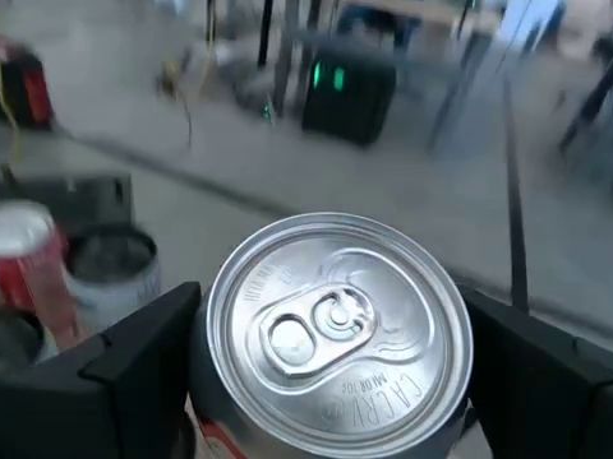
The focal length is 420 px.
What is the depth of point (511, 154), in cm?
300.0
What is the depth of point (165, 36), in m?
3.87
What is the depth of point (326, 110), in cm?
274.3
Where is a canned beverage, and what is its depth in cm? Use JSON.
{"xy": [111, 262], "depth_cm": 25.1}
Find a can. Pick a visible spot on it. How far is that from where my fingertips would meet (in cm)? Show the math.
Where the fingertips would meet: at (326, 302), depth ~ 10.9 cm
Can: at (333, 349), depth ~ 8.0 cm
Forward = object depth - fingertip depth = 8.0 - 10.9 = -2.9 cm
Right of the fingertips ~ -0.1 cm
Down from the fingertips ~ 0.4 cm
Straight-line distance = sqrt(forward**2 + right**2 + down**2) = sqrt((-2.9)**2 + (-0.1)**2 + 0.4**2) = 2.9 cm
